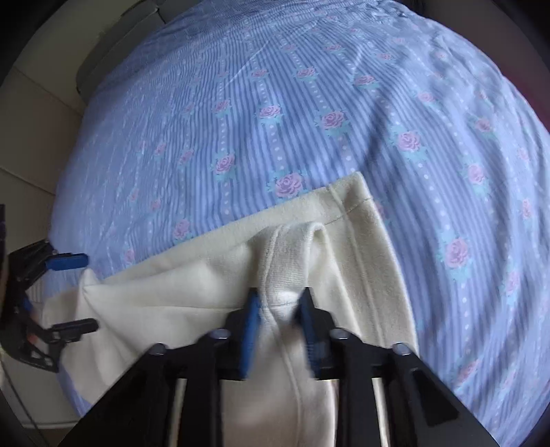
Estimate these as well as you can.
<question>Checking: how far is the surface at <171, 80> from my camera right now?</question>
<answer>about 12.4 in</answer>
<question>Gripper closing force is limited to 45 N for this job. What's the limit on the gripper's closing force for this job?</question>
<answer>45 N</answer>
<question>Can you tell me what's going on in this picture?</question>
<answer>Black and blue robot grippers are handling a cream-coloured garment spread over blue bedding with a pink rose pattern.</answer>
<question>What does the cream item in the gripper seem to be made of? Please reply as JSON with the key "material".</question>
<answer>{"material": "fabric"}</answer>
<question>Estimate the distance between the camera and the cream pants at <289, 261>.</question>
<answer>about 5.2 in</answer>
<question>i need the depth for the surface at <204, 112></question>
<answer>about 9.2 in</answer>
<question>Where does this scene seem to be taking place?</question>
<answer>On a bed</answer>
